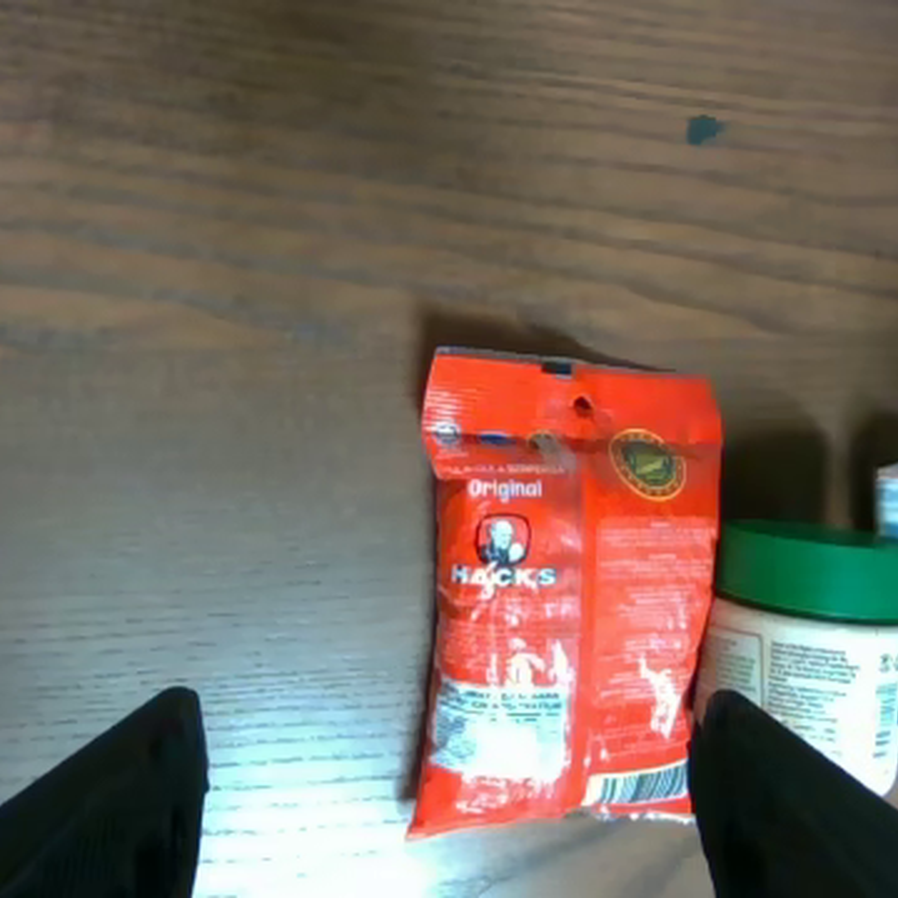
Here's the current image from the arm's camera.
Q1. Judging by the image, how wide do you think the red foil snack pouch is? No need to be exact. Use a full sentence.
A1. Side to side, the width of the red foil snack pouch is about 92 millimetres.

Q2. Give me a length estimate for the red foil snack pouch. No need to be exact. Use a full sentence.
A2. The overall length of the red foil snack pouch works out to 152 millimetres.

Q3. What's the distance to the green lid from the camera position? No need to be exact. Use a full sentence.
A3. The green lid is at a depth of 255 millimetres.

